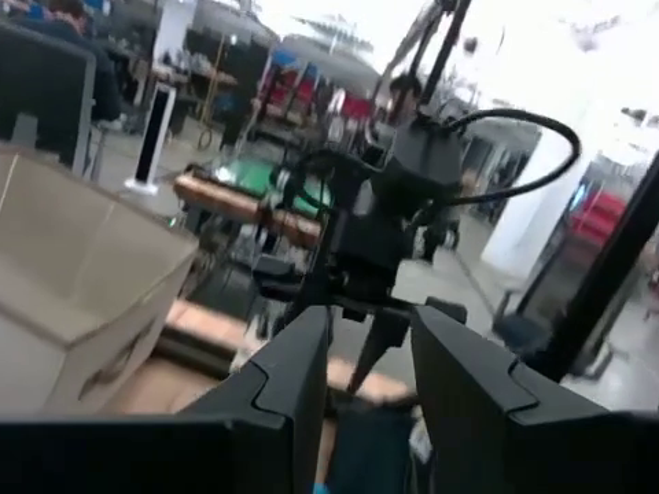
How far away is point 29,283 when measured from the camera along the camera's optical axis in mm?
636

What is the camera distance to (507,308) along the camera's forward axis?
8.988 ft

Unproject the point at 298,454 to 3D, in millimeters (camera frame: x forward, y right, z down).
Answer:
(62, -4, 29)

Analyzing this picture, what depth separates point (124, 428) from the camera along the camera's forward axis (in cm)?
3.4

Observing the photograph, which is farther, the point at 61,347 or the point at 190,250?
the point at 190,250

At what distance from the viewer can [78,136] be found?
2096 mm

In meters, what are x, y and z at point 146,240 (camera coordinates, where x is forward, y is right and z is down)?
(0.630, -0.260, -0.009)

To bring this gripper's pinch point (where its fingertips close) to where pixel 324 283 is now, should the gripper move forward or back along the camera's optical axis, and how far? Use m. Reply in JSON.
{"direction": "forward", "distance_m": 0.263}

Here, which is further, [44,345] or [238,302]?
[238,302]

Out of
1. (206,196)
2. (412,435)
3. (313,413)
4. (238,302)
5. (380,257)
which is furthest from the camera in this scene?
(238,302)

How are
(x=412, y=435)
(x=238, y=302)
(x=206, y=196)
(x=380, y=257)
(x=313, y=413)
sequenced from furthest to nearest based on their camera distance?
1. (x=238, y=302)
2. (x=206, y=196)
3. (x=412, y=435)
4. (x=380, y=257)
5. (x=313, y=413)

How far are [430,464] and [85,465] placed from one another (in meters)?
0.592

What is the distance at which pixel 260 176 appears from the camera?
2.111 meters

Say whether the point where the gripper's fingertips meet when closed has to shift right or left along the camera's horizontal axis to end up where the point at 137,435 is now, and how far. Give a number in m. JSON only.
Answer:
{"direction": "left", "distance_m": 0.025}

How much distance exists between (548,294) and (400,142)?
2653mm

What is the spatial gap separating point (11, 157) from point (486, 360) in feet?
2.311

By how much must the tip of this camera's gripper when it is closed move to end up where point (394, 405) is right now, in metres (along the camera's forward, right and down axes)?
(0.575, 0.090, 0.225)

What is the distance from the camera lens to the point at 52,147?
209.8 centimetres

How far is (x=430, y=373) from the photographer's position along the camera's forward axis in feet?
0.289

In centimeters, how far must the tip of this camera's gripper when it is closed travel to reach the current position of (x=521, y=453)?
5.5

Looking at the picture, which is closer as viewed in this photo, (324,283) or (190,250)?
(324,283)

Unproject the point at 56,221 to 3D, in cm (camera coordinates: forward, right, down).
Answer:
(62.3, -38.4, -3.6)

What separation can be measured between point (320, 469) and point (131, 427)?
624 millimetres

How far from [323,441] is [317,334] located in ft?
2.042

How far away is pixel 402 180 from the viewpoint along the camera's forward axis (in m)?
0.343

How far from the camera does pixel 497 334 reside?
2519 mm

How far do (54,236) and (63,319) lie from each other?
118 mm
